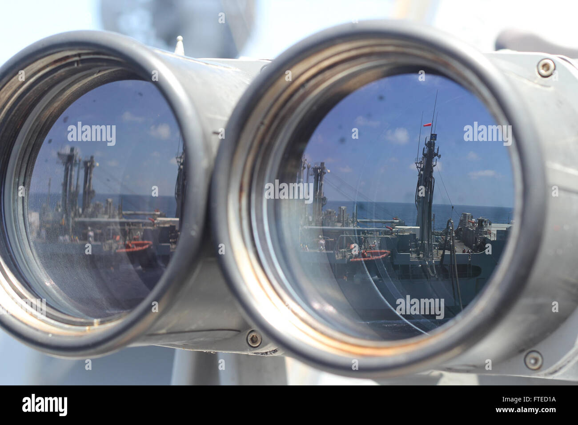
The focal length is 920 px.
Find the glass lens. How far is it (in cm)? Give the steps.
Pixel: (393, 207)
Endpoints: (327, 325), (460, 86)
Apparent size = √((460 - 327)² + (325 - 86)²) = 274 px
Actual size ≈ 12.0 cm
Depth = focal length × actual size / apparent size = 920 × 12.0 / 274 = 40.3 cm
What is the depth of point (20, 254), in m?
0.389
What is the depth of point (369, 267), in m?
0.410
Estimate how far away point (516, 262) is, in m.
0.284
